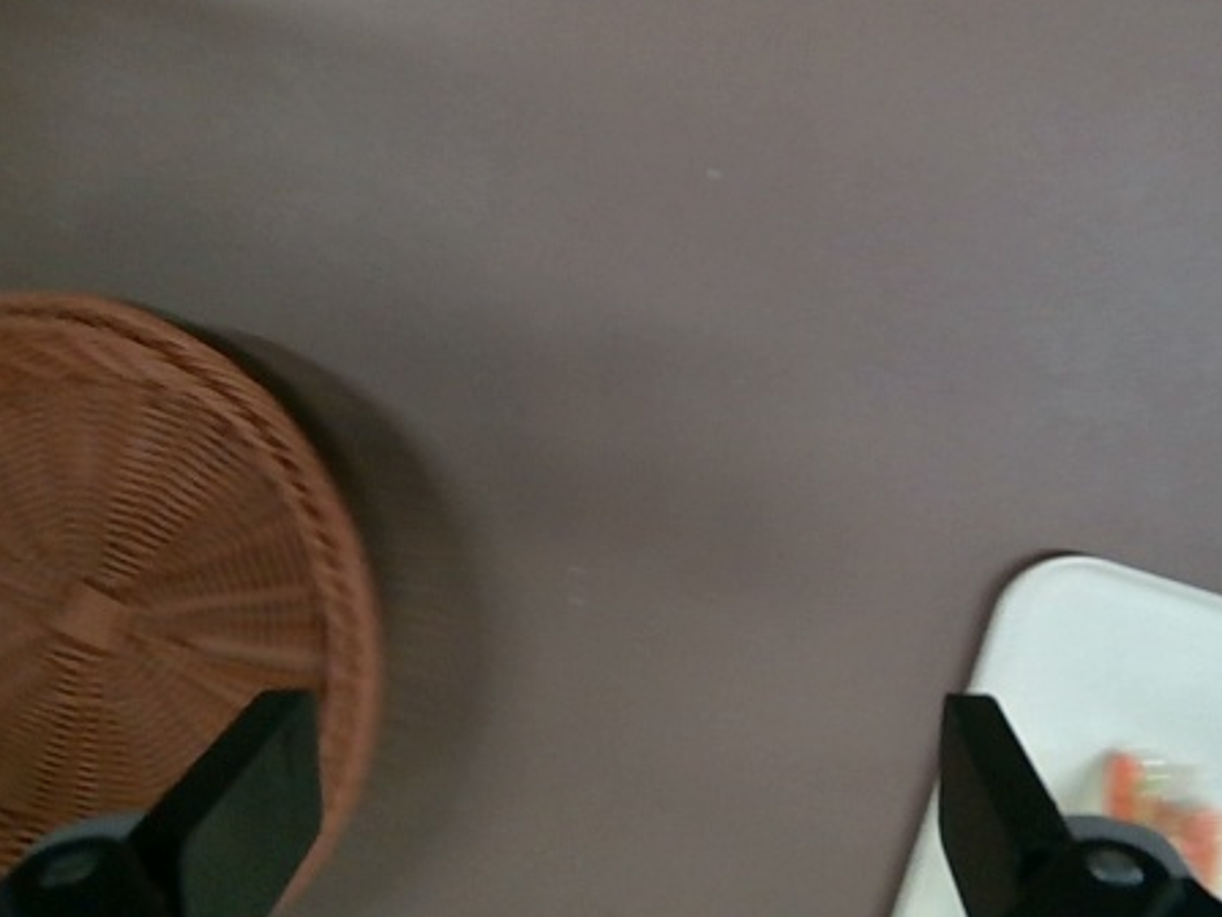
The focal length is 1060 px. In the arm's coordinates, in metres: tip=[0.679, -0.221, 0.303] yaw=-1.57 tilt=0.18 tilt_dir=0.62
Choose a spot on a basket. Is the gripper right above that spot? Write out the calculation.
Basket: pixel (69, 571)
Going straight down, the gripper lands at: (757, 471)
Offset right in the image ≈ -0.311 m
Offset up in the image ≈ -0.044 m
Image right, in the arm's axes = (cos(yaw), sin(yaw)) = (cos(-1.57), sin(-1.57)) = (0.001, -1.000)
Image up, in the arm's axes = (-sin(yaw), cos(yaw)) = (1.000, 0.001)
Move = offset right × image right + offset up × image up = -0.311 × (0.001, -1.000) + (-0.044) × (1.000, 0.001) = (-0.044, 0.311) m
New position = tip + move = (0.679, -0.221) + (-0.044, 0.311) = (0.635, 0.090) m
Distance to move = √((-0.044)² + 0.311²) = 0.314 m
Lined up (within 0.02 m)? 0.314 ≥ 0.02, so no
